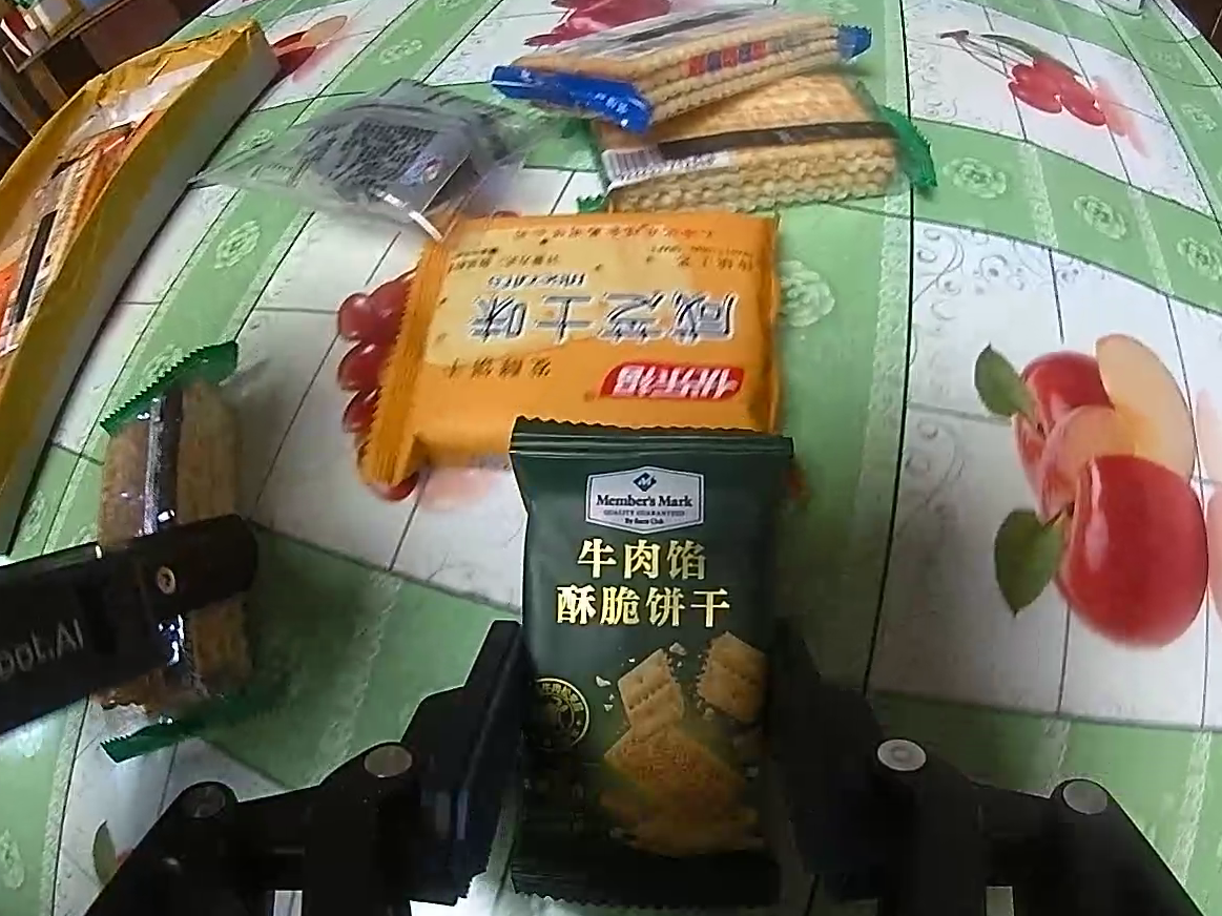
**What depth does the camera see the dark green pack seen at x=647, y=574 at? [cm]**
About 10.9 centimetres

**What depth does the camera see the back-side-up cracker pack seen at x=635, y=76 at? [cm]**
About 14.4 centimetres

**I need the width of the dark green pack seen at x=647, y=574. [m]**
About 0.040 metres

